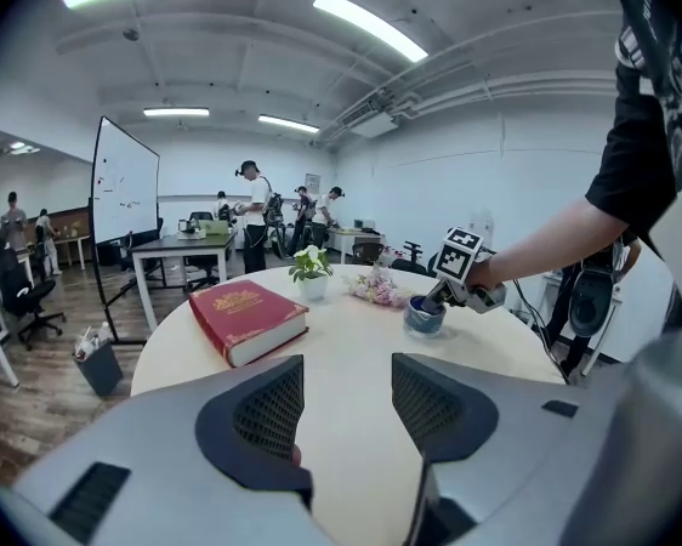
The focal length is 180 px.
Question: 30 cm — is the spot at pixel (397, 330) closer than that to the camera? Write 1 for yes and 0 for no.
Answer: 0

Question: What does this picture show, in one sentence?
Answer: A wide-angle view past two gripper jaws shows a round table with a red book, a potted plant, flowers and a small cup that a hand-held gripper is reaching into, in a workroom with several people in the background.

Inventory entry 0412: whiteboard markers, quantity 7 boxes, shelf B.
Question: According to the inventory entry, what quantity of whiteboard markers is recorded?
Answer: The entry records 7 boxes of whiteboard markers.

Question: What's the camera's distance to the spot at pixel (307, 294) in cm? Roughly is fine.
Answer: roughly 53 cm

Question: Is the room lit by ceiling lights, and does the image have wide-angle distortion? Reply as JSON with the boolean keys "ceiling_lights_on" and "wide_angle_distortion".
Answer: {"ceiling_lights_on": true, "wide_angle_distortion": true}

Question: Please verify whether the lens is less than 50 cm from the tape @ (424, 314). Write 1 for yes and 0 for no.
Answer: 1

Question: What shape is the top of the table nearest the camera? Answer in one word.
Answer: Round

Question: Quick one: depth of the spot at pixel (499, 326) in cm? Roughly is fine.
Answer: roughly 40 cm

